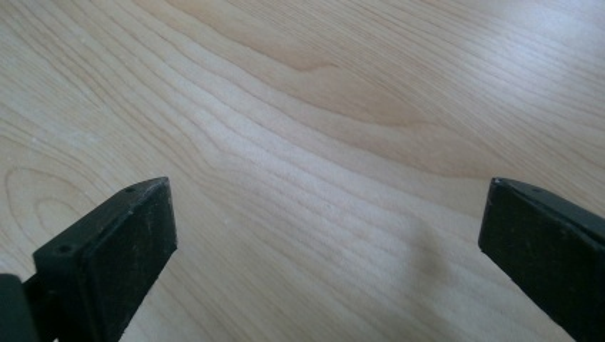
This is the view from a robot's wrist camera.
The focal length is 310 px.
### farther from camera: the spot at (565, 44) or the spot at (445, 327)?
the spot at (565, 44)

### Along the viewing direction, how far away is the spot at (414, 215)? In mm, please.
119 mm

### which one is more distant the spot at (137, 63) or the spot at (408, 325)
the spot at (137, 63)

